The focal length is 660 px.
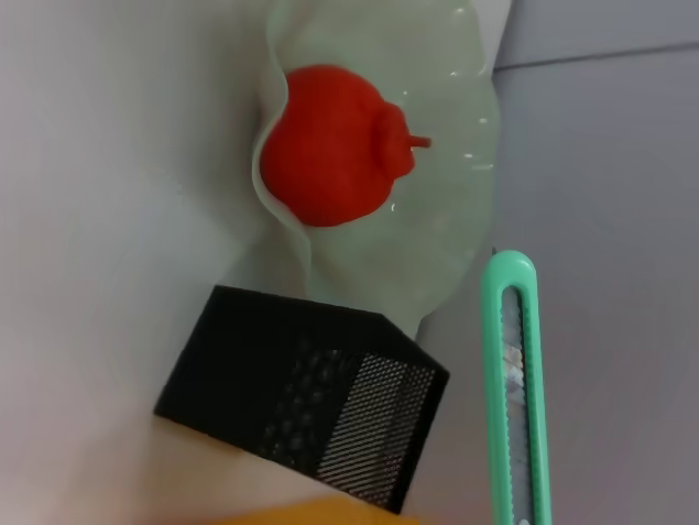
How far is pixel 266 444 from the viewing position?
0.29 metres

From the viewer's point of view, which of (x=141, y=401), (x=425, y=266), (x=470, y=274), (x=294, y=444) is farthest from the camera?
(x=470, y=274)

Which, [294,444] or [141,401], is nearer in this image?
[294,444]

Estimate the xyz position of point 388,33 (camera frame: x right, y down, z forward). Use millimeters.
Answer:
(24, -142, 415)

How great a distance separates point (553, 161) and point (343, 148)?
0.23 meters

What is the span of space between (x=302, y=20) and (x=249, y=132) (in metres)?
0.07

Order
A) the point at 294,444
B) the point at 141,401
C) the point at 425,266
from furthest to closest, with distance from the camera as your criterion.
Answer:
the point at 425,266 → the point at 141,401 → the point at 294,444

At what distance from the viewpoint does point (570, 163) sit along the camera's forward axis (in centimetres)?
49.7

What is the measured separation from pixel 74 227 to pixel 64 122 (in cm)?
4.4

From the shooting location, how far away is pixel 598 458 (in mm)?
408

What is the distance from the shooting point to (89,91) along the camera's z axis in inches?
11.49

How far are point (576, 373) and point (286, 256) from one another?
0.670 ft

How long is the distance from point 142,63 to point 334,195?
11.1cm

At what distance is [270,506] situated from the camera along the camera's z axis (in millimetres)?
398

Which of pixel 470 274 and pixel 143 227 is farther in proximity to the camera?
pixel 470 274

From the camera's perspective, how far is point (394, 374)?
32.5cm

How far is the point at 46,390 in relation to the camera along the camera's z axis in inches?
11.29

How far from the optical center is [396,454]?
31.6 centimetres

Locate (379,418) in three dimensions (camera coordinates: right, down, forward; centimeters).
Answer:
(1.4, 7.5, 32.1)

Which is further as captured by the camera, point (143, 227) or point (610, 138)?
point (610, 138)

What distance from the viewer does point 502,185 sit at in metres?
0.52

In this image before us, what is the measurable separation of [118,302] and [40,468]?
0.08 metres

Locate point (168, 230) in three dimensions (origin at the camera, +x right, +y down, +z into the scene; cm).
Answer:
(-8.8, -1.6, 32.7)
